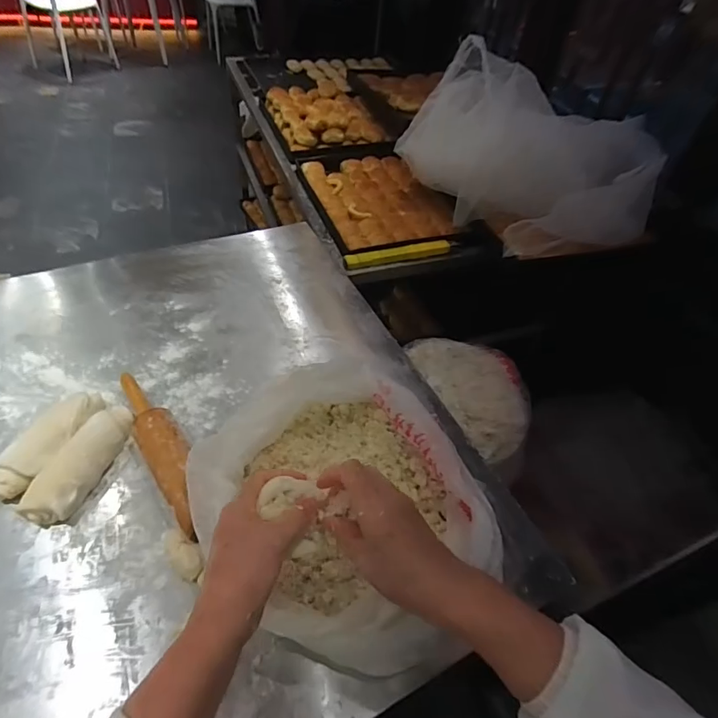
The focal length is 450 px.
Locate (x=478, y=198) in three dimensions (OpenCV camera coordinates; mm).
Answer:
(254, -342, 949)

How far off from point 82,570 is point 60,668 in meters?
0.09

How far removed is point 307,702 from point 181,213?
8.230 ft

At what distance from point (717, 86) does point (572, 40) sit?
0.44 metres

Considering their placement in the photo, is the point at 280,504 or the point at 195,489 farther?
the point at 195,489

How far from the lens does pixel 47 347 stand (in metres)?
0.66

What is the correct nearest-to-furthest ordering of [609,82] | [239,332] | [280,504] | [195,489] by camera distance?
[280,504]
[195,489]
[239,332]
[609,82]

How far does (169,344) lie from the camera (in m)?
0.69

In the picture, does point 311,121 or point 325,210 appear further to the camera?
point 311,121

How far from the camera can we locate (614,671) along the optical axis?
0.29m

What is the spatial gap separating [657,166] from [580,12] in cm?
61.1

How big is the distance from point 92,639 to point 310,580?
0.708 feet

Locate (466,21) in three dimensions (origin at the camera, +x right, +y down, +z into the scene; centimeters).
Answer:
(36.4, -113.5, 150.4)

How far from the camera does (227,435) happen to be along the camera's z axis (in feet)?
1.60

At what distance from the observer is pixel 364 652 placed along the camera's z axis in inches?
15.70

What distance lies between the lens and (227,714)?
40.7cm

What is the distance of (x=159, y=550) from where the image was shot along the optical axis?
1.608 feet

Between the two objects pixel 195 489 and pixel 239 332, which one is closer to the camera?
pixel 195 489

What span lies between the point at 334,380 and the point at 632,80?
3.634 ft

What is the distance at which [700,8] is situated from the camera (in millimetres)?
910

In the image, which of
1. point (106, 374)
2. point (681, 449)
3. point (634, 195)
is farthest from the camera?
point (681, 449)

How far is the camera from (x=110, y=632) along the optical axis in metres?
0.44

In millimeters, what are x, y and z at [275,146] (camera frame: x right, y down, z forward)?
(-238, -605, 1272)
